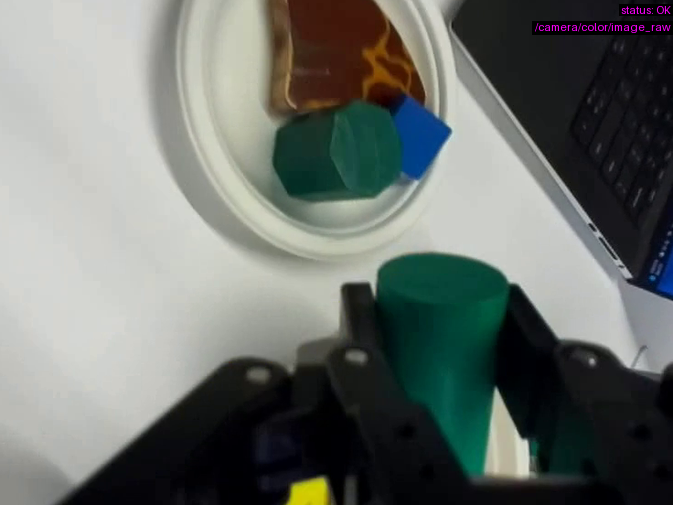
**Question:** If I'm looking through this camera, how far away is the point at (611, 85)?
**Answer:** 43.7 centimetres.

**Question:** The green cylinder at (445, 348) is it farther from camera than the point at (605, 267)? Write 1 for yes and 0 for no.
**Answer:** 0

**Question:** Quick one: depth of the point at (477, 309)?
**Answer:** 14.6 centimetres.

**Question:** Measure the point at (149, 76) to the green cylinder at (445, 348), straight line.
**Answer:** 17.0 centimetres.

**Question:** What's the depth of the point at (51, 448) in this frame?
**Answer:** 23.7 centimetres.

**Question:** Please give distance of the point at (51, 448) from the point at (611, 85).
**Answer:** 38.5 centimetres.

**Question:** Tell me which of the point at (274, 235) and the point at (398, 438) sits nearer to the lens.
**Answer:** The point at (398, 438).

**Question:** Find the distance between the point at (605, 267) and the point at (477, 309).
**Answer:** 34.5 centimetres.

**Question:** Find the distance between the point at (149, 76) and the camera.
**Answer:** 25.6 centimetres.

